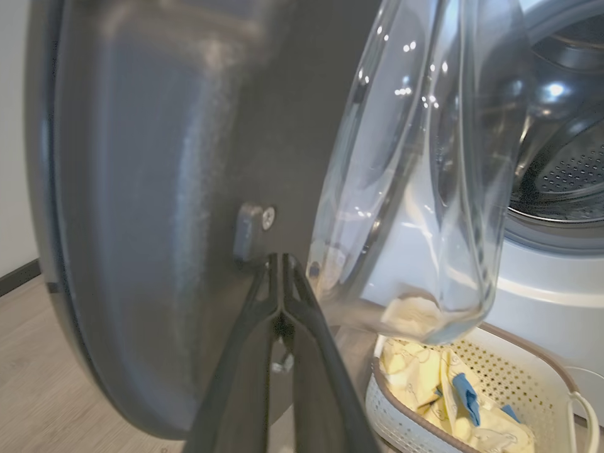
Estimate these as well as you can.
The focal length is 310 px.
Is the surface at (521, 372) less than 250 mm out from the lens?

no

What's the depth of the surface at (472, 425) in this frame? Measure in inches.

18.7 in

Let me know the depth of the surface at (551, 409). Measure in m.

0.490 m

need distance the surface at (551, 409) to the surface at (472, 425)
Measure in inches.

5.3 in

